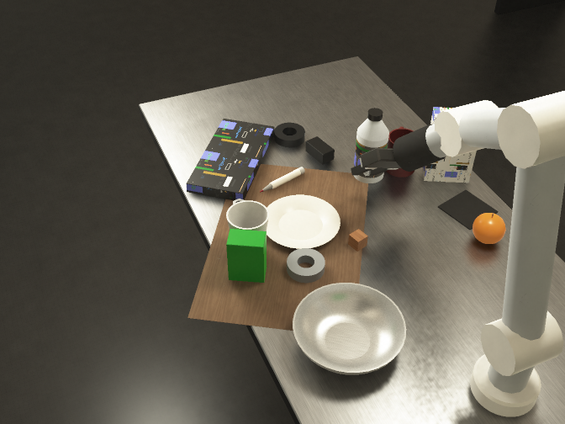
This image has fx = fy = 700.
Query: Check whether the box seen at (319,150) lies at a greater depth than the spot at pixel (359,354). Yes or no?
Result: Yes.
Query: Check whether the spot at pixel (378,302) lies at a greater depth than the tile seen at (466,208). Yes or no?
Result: No.
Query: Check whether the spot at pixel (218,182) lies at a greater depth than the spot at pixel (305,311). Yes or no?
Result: Yes.
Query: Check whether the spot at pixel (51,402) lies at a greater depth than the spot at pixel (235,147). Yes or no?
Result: Yes.
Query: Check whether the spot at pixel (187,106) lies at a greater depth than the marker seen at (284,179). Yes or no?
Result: Yes.
